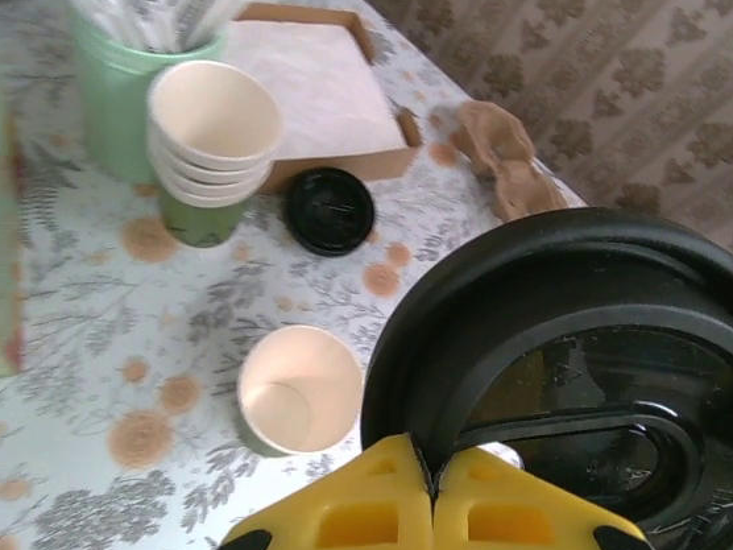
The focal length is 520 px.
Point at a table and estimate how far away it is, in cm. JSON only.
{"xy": [75, 362], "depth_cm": 38.9}
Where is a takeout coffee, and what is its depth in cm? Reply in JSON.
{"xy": [563, 296], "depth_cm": 8.3}
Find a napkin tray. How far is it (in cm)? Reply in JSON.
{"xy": [319, 78], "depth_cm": 57.3}
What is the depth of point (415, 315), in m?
0.093
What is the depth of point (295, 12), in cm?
59.4
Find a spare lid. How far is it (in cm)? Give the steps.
Position in the image: (328, 210)
Endpoints: (282, 212), (375, 212)
Apparent span = 375 - 282 = 93 px
True span ≈ 9.2 cm
Depth = focal length * true span / apparent span = 520 * 9.2 / 93 = 51.4 cm
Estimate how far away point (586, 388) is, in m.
0.090
